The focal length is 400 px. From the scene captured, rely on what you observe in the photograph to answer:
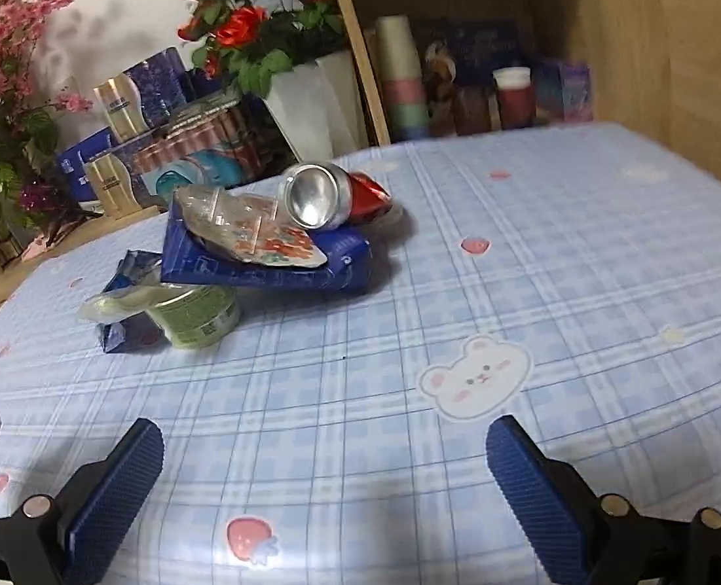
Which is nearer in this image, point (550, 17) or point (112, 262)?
point (112, 262)

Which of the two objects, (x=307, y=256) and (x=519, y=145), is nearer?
(x=307, y=256)

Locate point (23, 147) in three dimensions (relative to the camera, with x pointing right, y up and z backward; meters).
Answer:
(-0.976, 0.450, -0.823)

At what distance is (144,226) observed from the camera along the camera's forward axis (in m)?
0.621

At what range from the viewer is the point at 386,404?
0.724 feet

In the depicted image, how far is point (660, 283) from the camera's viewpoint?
24.0 cm

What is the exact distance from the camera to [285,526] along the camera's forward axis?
0.170 m

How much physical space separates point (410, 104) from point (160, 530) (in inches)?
25.08

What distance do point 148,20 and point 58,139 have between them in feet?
1.568

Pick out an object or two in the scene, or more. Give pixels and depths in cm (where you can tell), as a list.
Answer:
- green cup [198, 317]: 28.5 cm
- red can [332, 195]: 30.1 cm
- blue carton [260, 273]: 25.4 cm
- cloth [588, 284]: 26.0 cm
- clear wrapper [260, 231]

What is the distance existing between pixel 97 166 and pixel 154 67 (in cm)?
27.9

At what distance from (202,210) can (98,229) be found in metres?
0.800

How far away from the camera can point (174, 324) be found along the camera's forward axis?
0.925 feet

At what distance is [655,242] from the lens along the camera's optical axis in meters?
0.278

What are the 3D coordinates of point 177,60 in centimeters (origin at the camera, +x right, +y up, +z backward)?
(-38.4, 51.2, -70.6)

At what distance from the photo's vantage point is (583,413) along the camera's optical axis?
7.20 inches

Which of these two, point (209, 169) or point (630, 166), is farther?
point (209, 169)

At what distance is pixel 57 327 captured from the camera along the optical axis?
1.338ft
